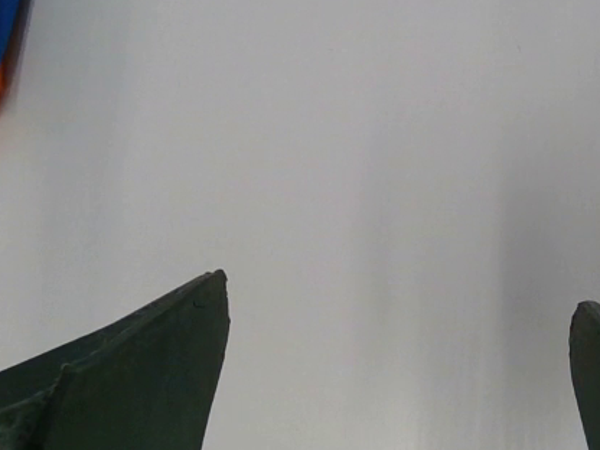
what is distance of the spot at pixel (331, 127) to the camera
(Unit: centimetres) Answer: The spot at pixel (331, 127) sits about 35.9 centimetres away.
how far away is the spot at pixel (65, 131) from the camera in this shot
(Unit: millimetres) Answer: The spot at pixel (65, 131) sits about 518 millimetres away.
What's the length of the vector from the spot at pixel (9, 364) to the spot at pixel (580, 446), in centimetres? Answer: I get 42.3 centimetres.
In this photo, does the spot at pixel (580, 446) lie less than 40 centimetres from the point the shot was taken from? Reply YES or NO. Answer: YES
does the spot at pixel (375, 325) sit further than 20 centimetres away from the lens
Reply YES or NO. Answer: YES
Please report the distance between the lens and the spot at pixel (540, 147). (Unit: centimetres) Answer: The camera is 28.1 centimetres from the spot at pixel (540, 147).
